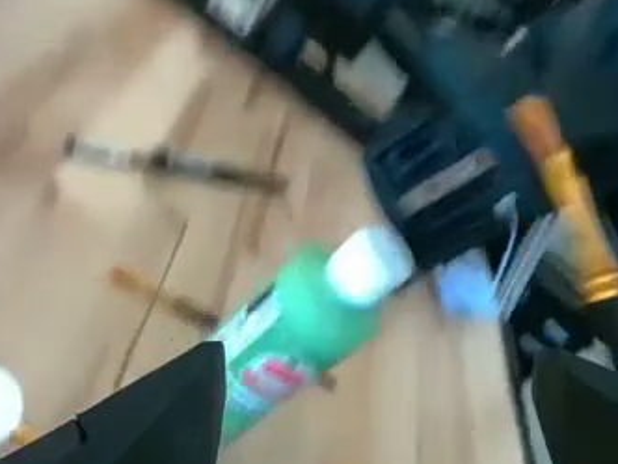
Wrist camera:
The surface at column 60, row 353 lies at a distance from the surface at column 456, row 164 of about 22 cm.
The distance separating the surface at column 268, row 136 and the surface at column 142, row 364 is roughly 31 cm.
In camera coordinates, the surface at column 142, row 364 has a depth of 34 cm.
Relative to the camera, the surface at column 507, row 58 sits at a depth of 21 cm.
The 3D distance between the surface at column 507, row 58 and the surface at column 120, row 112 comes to 33 cm.
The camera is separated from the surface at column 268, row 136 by 59 cm.
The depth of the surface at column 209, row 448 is 9 cm.
